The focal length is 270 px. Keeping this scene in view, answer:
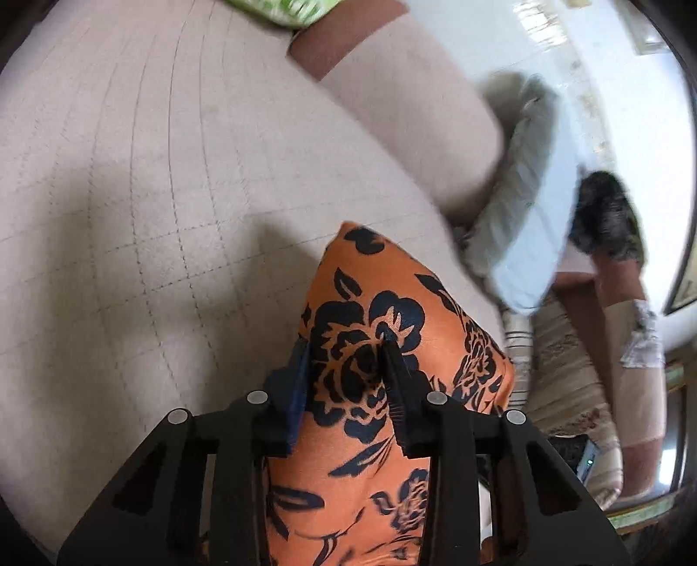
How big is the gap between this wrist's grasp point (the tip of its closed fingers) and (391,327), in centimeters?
2.8

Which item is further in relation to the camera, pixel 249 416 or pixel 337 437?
pixel 337 437

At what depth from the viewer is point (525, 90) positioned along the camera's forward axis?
0.41 m

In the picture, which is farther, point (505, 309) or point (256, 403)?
point (505, 309)

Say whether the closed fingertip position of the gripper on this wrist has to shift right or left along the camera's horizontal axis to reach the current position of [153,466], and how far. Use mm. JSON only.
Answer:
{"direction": "left", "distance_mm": 56}

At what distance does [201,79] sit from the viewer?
0.22m

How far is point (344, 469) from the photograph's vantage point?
0.11 m

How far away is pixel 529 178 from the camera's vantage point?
404 mm

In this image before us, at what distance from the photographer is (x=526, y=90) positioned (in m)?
0.41

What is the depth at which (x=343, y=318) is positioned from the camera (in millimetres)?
131

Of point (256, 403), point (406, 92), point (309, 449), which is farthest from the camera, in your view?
point (406, 92)

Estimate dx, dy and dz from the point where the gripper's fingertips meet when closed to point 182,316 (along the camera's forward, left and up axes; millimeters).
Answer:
(22, 107, 15)

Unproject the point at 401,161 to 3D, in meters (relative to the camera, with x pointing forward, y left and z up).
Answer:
(0.466, -0.108, 0.239)

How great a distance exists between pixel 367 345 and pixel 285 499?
92 millimetres

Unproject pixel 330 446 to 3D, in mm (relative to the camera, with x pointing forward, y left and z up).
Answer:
(111, 7, -76)

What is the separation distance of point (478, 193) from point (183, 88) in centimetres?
55.5

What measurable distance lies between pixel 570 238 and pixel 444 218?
1.675 ft

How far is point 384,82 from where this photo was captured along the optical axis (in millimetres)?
363

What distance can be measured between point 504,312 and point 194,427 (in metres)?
0.73

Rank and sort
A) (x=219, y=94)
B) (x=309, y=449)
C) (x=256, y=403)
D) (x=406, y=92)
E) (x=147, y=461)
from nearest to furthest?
(x=147, y=461)
(x=256, y=403)
(x=309, y=449)
(x=219, y=94)
(x=406, y=92)

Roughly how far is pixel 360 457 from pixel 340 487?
1.9cm

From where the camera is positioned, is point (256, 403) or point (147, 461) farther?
point (256, 403)

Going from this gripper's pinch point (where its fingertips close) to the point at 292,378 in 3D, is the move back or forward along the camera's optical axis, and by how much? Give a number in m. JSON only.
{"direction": "back", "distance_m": 0.036}

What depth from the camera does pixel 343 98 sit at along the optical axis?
0.39m

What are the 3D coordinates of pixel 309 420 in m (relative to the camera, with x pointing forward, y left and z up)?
(0.114, 0.017, -0.063)

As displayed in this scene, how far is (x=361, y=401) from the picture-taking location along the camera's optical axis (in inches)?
4.75

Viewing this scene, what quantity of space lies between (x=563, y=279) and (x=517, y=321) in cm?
24.7
